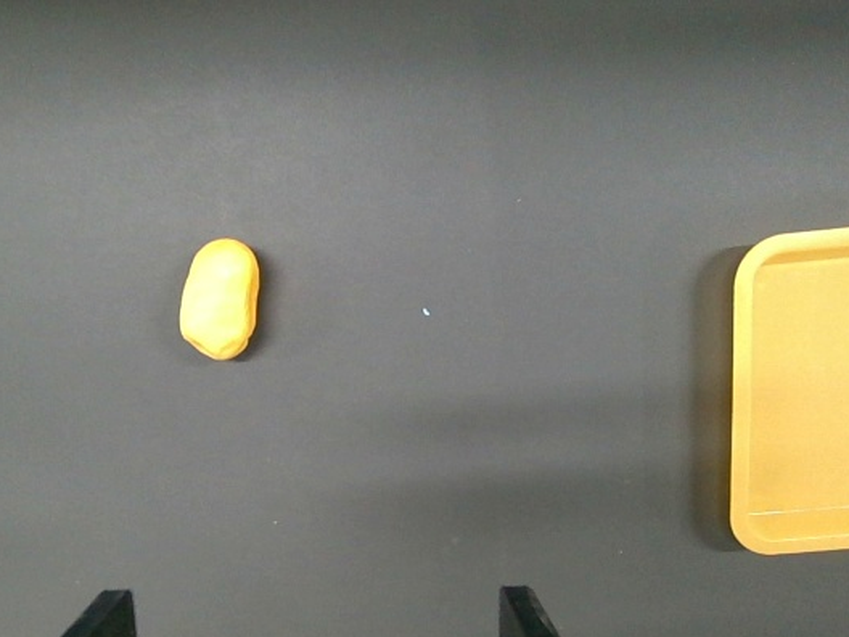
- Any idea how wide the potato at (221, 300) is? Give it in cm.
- 5.7 centimetres
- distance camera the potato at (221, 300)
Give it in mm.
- 469 millimetres
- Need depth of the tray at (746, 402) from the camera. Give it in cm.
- 49.6 centimetres
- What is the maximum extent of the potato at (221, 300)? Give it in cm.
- 9.2 centimetres
